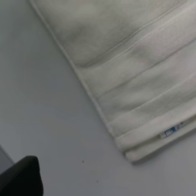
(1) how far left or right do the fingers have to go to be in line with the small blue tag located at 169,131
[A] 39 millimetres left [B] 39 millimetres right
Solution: [B] 39 millimetres right
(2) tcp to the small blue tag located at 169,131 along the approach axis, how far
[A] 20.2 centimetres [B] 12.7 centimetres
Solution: [B] 12.7 centimetres
